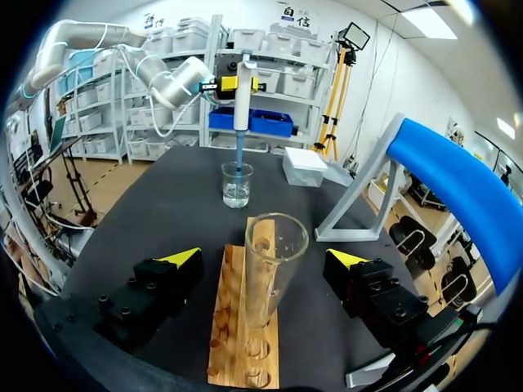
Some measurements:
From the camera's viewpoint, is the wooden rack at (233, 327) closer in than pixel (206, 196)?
yes
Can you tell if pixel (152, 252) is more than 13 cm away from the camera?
yes
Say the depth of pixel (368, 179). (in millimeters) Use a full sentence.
The estimated depth of pixel (368, 179) from the camera is 242 mm.
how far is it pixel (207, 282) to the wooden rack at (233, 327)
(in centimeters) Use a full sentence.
The real-world distance between pixel (207, 282) and the wooden rack at (233, 327) is approximately 8 cm.
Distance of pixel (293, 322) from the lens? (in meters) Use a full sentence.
The z-distance from the camera to pixel (293, 322) is 0.19 m.
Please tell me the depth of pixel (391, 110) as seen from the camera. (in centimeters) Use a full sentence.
In this image, the depth of pixel (391, 110) is roughly 192 cm.
